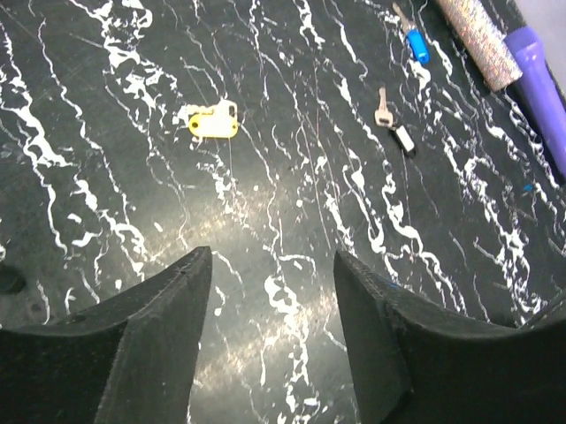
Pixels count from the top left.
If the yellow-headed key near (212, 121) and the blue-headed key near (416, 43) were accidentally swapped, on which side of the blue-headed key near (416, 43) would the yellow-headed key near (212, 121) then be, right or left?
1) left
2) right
2)
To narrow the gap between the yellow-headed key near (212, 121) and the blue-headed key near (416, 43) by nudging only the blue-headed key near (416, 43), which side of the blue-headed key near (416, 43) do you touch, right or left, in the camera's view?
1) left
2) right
2)
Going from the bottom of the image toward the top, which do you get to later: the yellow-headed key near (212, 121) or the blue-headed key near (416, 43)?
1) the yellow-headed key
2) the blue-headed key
2)
